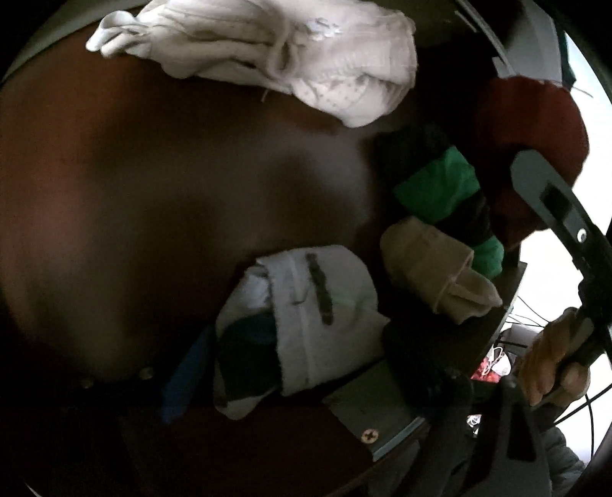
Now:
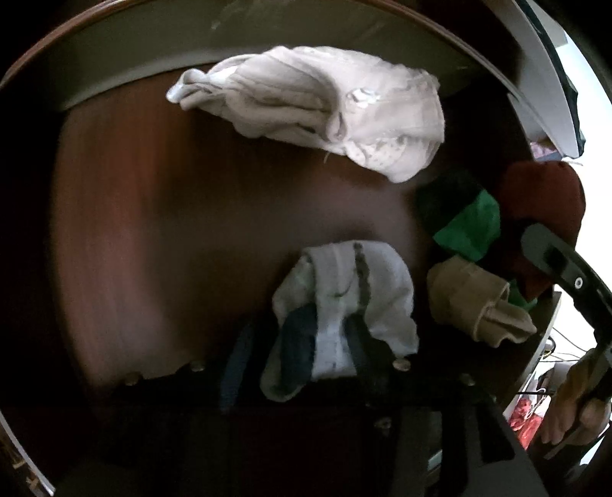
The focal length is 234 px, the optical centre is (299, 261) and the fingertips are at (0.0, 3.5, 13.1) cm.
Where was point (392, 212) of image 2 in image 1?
[347, 161]
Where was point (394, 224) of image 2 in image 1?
[349, 175]
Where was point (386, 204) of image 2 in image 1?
[340, 151]
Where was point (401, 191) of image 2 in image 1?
[358, 137]
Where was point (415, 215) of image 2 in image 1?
[373, 165]
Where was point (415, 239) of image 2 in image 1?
[372, 192]
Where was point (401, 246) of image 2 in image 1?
[356, 200]
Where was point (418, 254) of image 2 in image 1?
[373, 206]
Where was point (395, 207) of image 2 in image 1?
[351, 155]
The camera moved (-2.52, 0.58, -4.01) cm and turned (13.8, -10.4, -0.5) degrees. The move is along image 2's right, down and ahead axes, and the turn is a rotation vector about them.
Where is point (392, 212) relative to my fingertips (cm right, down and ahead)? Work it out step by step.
Match in image 1: (347, 161)
Lens distortion: too large to triangulate
Depth by eye ≈ 13.9 cm
Right of the camera ≈ 5.9 cm
Down from the camera ≈ -3.1 cm
From the fingertips = (right, down, depth) - fingertips = (5.9, -3.1, 13.9) - (0.0, 3.5, 13.1) = (5.9, -6.6, 0.8) cm
Would closing now pinch that exact spot? no
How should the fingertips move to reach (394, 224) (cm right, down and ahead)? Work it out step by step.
Match in image 1: (349, 175)
Lens distortion: too large to triangulate
Depth by eye ≈ 14.0 cm
Right of the camera ≈ 6.1 cm
Down from the camera ≈ -2.4 cm
From the fingertips = (right, down, depth) - fingertips = (6.1, -2.4, 14.0) - (0.0, 3.5, 13.1) = (6.1, -5.9, 0.9) cm
Would closing now pinch that exact spot? no
